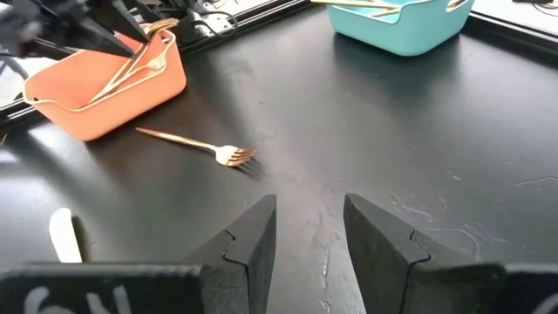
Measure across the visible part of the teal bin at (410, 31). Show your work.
Real size ≈ 18.3 cm
Opposite edges: (333, 27), (461, 27)
Size in the image = 461 − 333 = 128 px
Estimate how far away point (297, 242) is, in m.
0.245
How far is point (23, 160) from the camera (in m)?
0.421
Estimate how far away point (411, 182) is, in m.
0.261
